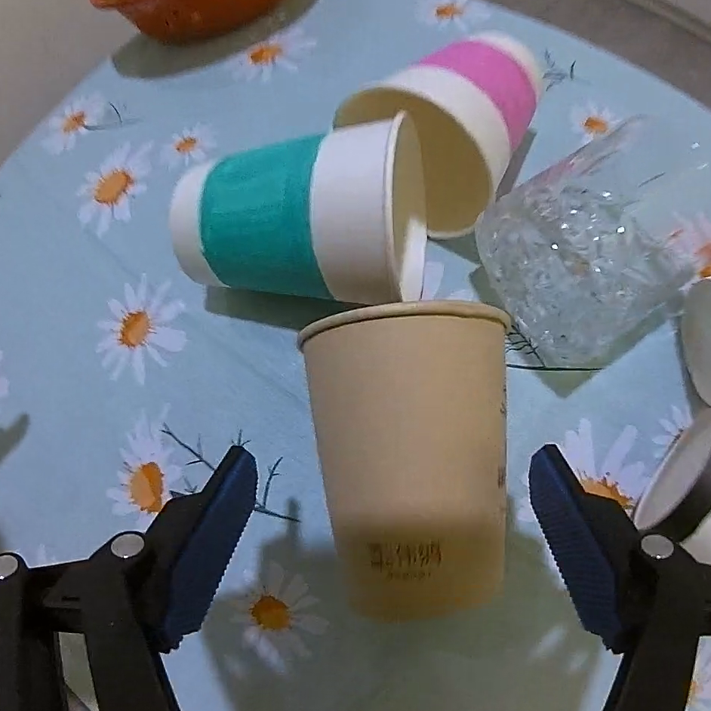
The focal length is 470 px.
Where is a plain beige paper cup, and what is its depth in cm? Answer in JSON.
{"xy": [409, 410], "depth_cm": 11.7}
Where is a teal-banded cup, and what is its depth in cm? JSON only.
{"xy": [312, 216], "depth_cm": 14.2}
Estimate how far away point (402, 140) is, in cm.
14.2
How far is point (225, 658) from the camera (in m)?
0.148
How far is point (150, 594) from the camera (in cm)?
6.3
